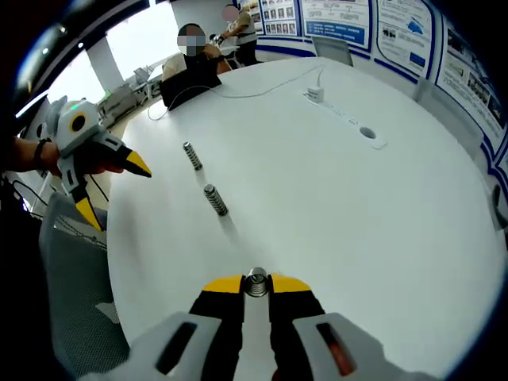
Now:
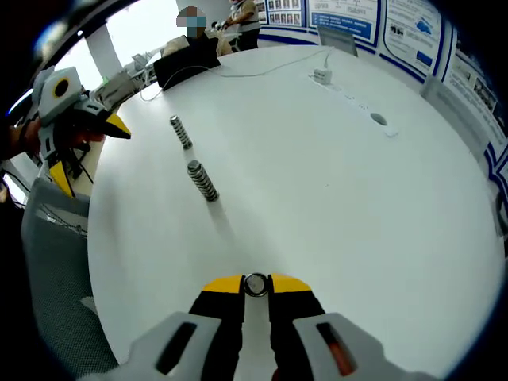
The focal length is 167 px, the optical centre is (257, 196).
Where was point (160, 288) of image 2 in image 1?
[180, 289]
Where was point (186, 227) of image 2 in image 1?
[201, 237]
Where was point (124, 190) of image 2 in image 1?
[140, 206]
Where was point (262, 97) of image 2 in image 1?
[261, 119]
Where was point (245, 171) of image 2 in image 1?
[249, 190]
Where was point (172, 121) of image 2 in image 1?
[185, 147]
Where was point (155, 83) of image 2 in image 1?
[160, 101]
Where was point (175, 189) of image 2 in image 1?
[190, 205]
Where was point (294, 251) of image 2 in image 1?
[291, 254]
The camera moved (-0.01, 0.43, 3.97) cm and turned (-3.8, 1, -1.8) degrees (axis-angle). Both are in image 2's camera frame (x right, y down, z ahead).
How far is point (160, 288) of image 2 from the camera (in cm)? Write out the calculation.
In image 1: (180, 289)
Lens distortion: too large to triangulate
Estimated depth ≈ 13.9 cm
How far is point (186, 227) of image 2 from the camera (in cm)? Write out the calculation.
In image 1: (201, 237)
Lens distortion: too large to triangulate
Estimated depth ≈ 17.2 cm
